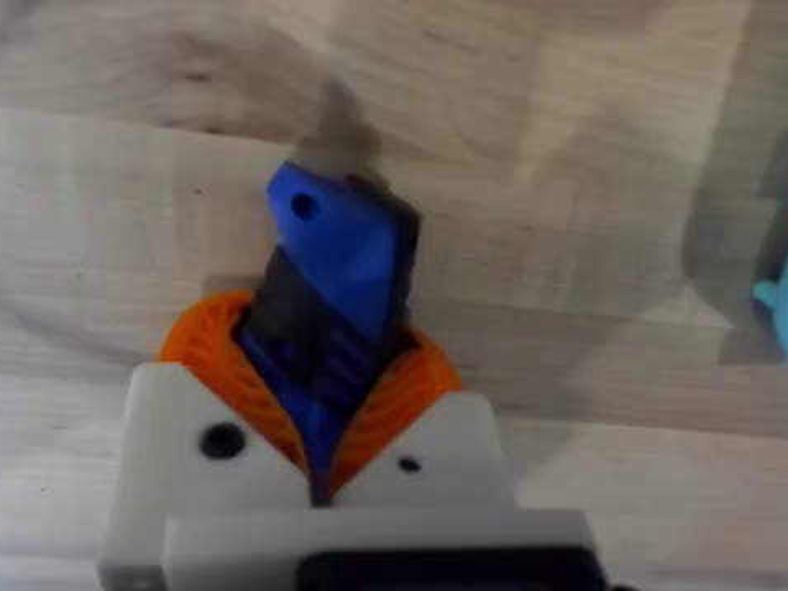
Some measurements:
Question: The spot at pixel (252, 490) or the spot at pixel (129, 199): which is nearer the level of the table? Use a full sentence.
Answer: The one that's lower is the spot at pixel (129, 199).

